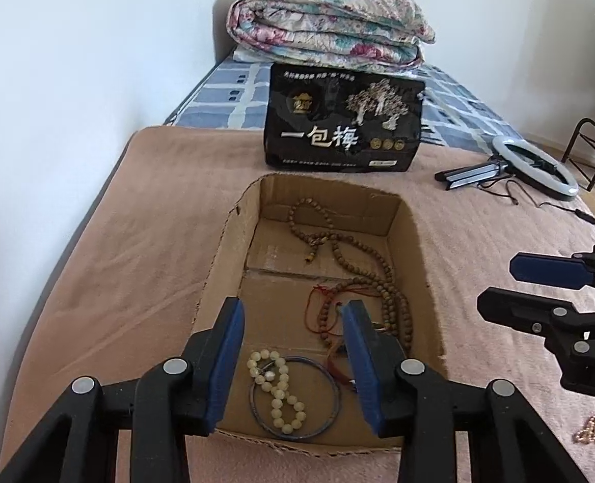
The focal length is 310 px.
1. how far point [505, 92] from point [146, 356]
In centimeters, please. Tell me briefly.
206.7 centimetres
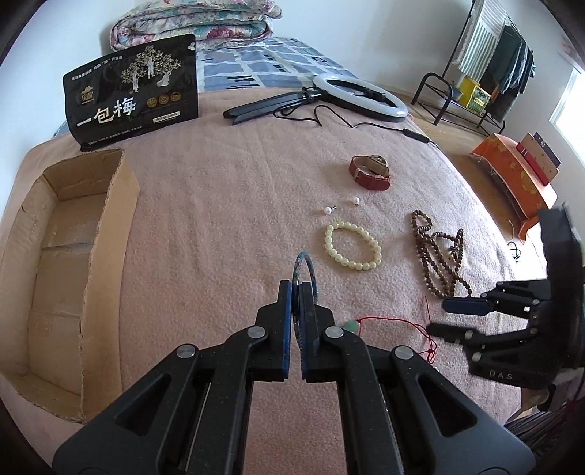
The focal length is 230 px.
2. how far point [289, 38] from point [444, 205]
In centimeters, please. Tell me briefly.
139.8 centimetres
